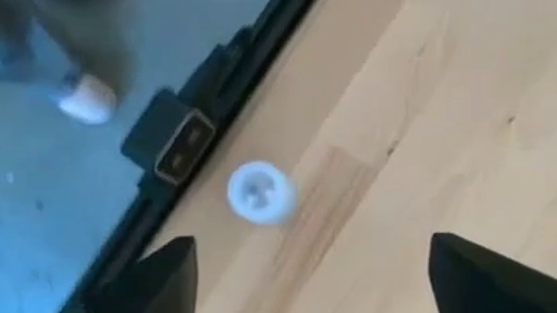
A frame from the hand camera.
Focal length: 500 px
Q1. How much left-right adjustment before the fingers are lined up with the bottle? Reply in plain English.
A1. Something like 18 mm to the left.

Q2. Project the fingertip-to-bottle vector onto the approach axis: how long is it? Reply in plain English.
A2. 151 mm in the pointing direction.

